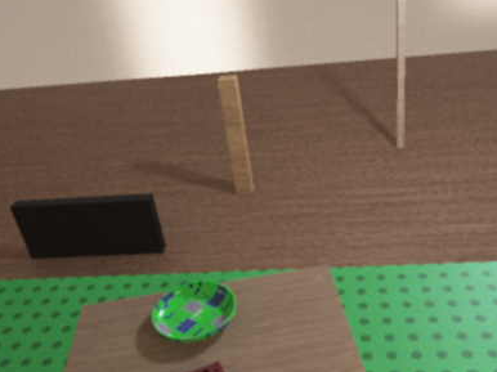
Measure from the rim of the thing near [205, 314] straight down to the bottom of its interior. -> about 0.8 inches
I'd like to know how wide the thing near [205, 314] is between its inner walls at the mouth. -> about 5.6 inches
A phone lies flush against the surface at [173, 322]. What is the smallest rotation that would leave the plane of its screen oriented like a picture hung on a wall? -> about 88 degrees
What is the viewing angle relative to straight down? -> about 61 degrees
